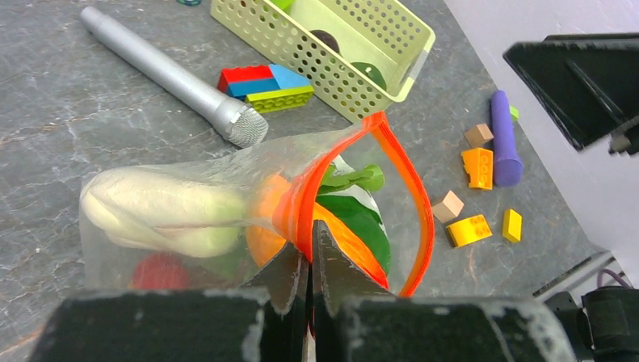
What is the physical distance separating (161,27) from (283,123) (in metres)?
0.192

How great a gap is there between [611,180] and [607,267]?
0.526 feet

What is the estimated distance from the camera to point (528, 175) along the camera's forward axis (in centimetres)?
66.1

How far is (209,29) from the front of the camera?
0.470 metres

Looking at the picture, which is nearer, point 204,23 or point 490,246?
point 204,23

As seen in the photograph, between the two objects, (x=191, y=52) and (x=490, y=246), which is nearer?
(x=191, y=52)

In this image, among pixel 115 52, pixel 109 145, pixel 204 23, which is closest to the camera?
pixel 109 145

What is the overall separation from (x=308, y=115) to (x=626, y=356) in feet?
1.509

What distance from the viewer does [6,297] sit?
264 mm

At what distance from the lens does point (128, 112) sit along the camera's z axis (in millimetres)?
370

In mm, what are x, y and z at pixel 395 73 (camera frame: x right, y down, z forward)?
(129, -181, 595)

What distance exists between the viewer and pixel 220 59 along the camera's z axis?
456 millimetres

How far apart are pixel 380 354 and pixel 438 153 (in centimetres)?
57.4

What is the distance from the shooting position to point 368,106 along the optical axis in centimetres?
46.5

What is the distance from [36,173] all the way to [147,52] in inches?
6.48

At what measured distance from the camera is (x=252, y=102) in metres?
0.415

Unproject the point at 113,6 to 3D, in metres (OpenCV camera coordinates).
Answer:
(-0.250, -0.211, 0.420)

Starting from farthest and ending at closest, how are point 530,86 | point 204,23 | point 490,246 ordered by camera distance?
point 490,246 > point 204,23 > point 530,86

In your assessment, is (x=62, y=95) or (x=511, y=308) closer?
(x=511, y=308)

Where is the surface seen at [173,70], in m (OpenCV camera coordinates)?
(-0.160, -0.121, 0.381)

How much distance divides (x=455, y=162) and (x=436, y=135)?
0.054 meters

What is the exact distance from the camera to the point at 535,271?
0.550m

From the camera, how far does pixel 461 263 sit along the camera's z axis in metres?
0.488
